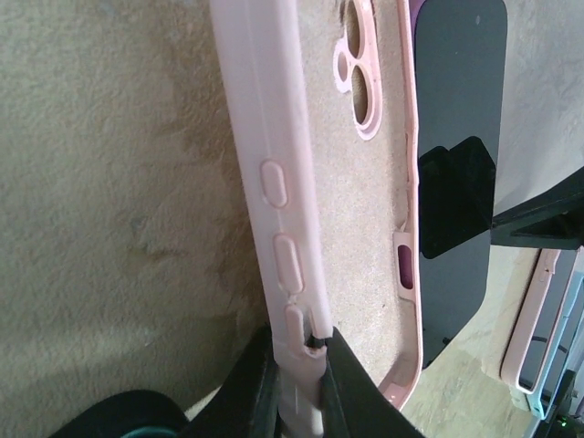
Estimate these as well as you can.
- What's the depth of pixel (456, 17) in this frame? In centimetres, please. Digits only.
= 12.0
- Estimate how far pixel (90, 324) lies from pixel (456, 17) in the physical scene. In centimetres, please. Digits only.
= 13.9
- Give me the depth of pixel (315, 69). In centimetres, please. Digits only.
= 9.0
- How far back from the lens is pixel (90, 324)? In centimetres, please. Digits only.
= 6.8
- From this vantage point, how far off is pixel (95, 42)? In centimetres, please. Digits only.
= 6.0
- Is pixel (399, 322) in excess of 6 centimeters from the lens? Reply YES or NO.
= YES.
